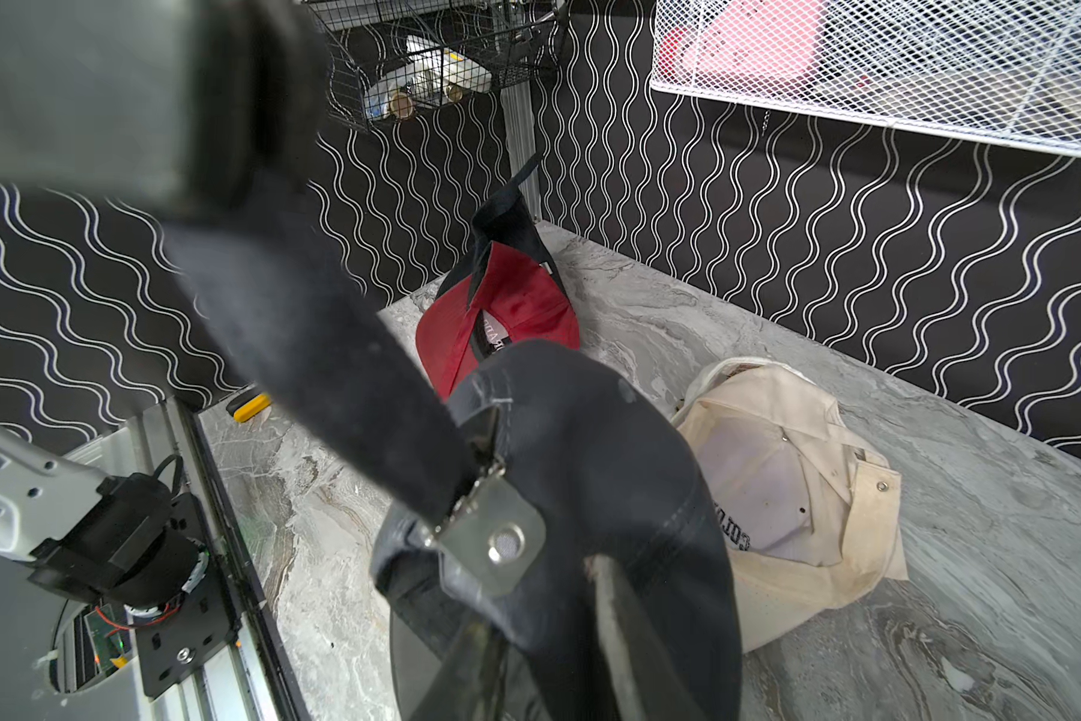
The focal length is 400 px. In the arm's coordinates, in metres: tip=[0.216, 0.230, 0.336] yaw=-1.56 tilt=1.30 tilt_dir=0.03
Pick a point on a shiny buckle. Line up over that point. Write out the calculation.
Shiny buckle: pixel (498, 550)
Where the gripper would land: below the picture
Gap right in the picture ≈ -0.010 m
Gap up in the picture ≈ -0.005 m, ignoring height (the point only appears above the landing spot because of the viewpoint)
Picture right, in the arm's axes = (cos(yaw), sin(yaw)) = (cos(-1.56), sin(-1.56)) = (0.011, -1.000)
Picture up, in the arm's axes = (-sin(yaw), cos(yaw)) = (1.000, 0.011)
Move = gap right * picture right + gap up * picture up = -0.010 * (0.011, -1.000) + (-0.005) * (1.000, 0.011) = (-0.005, 0.010) m
Goal = tip + move = (0.216, 0.230) + (-0.005, 0.010) = (0.211, 0.240) m
Distance to move = sqrt((-0.005)^2 + 0.010^2) = 0.011 m
Lined up already (within 0.02 m)? 0.011 < 0.02, so yes
